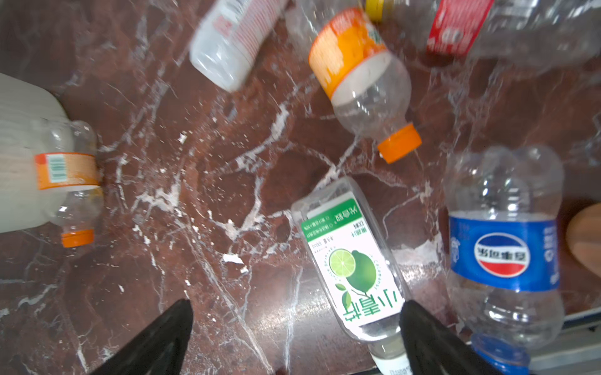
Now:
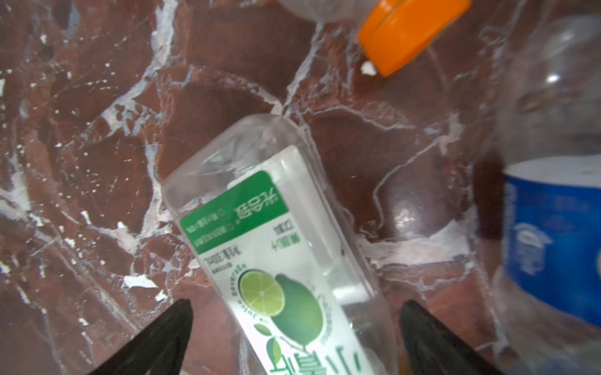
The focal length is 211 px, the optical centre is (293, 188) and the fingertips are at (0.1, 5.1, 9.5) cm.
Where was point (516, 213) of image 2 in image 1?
[451, 233]
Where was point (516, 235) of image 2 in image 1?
[451, 244]
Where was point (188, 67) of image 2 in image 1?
[288, 142]
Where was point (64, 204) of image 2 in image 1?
[199, 205]
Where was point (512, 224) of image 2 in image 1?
[450, 239]
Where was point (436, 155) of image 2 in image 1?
[418, 202]
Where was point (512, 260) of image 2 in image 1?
[451, 258]
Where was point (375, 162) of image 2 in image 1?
[384, 202]
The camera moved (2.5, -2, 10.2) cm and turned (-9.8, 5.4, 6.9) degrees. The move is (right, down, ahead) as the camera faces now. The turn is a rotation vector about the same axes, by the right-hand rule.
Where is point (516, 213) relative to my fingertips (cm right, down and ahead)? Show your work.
Same point in image 1: (451, 233)
Lens distortion: small
With the camera's turn undone = (451, 233) rotated by (9.8, -5.4, -6.9) degrees = (422, 178)
Disparity in x = 422 - 516 = -94 px
Pixels from centre = 422 - 293 = 129 px
Depth = (focal length · move right - pixels from centre · move ahead) / disparity = (211 · 2.5 - 129 · 10.2) / (-94) = (527.5 - 1315.8) / (-94) = -788.3 / (-94) = 8.4 cm
Right of the camera = (x - centre x) · depth / focal length = (516 - 293) · 8.4 / 211 = 8.9 cm
Down from the camera = (y - centre y) · depth / focal length = (213 - 188) · 8.4 / 211 = 1.0 cm
Offset = (right, down, depth) - fingertips = (8.9, 1.0, 8.4) - (0.1, 5.1, 9.5) = (8.8, -4.1, -1.1) cm
Would closing now pinch that exact spot? no
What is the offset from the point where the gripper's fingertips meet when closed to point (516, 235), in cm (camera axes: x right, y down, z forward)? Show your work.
Same point in image 1: (451, 244)
Lens distortion: small
With the camera's turn undone = (451, 244) rotated by (9.8, -5.4, -6.9) degrees = (422, 188)
Disparity in x = 422 - 516 = -94 px
Pixels from centre = 422 - 293 = 129 px
Depth = (focal length · move right - pixels from centre · move ahead) / disparity = (211 · 2.5 - 129 · 10.2) / (-94) = (527.5 - 1315.8) / (-94) = -788.3 / (-94) = 8.4 cm
Right of the camera = (x - centre x) · depth / focal length = (516 - 293) · 8.4 / 211 = 8.9 cm
Down from the camera = (y - centre y) · depth / focal length = (235 - 188) · 8.4 / 211 = 1.9 cm
Offset = (right, down, depth) - fingertips = (8.9, 1.9, 8.4) - (0.1, 5.1, 9.5) = (8.8, -3.2, -1.1) cm
Would closing now pinch that exact spot? no
